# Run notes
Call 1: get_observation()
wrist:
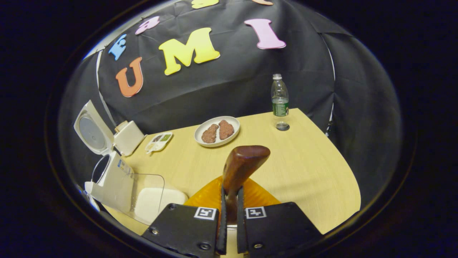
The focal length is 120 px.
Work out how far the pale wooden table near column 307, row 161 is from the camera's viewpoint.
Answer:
25.1 centimeters
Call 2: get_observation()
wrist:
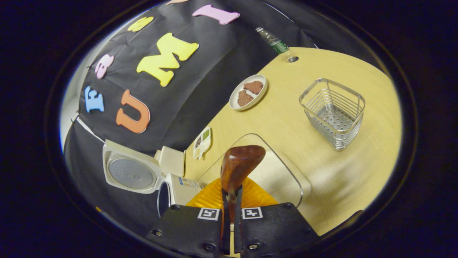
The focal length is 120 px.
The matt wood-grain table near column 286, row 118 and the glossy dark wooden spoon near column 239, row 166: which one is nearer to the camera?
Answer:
the glossy dark wooden spoon
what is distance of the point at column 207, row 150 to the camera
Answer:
52.7 centimeters
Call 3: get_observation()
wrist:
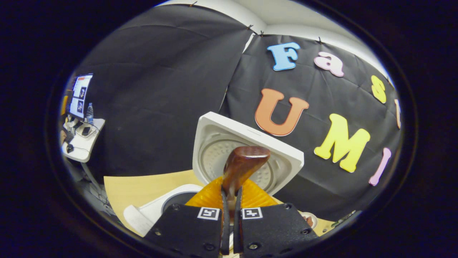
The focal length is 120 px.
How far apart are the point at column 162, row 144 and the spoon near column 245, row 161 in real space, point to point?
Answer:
104.5 centimeters
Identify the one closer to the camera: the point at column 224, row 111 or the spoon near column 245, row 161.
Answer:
the spoon near column 245, row 161
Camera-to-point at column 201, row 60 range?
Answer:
73.9 centimeters
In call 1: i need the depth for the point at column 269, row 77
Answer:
54.2 centimeters
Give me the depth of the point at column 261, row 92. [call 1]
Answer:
59.2 centimeters
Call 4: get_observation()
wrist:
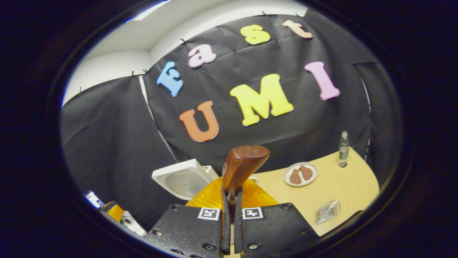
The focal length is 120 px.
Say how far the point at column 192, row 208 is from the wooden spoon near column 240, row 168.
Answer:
5.1 centimeters
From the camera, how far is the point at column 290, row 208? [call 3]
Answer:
5.8 centimeters
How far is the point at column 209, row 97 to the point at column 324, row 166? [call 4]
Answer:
94.8 centimeters
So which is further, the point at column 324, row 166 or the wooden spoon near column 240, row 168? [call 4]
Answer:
the point at column 324, row 166
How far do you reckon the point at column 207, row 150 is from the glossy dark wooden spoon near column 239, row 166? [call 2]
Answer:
46.6 centimeters
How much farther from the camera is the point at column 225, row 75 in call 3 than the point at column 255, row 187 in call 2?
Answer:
62.1 centimeters
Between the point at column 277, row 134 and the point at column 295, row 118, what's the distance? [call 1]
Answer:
14.5 centimeters
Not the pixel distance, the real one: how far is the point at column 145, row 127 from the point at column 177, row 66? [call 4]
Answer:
66.5 centimeters
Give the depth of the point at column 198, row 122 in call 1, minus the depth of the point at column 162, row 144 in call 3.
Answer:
-21.1 centimeters
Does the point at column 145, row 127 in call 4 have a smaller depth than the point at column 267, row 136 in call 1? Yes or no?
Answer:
no
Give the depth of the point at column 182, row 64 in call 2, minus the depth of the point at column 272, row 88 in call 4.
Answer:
-16.1 centimeters
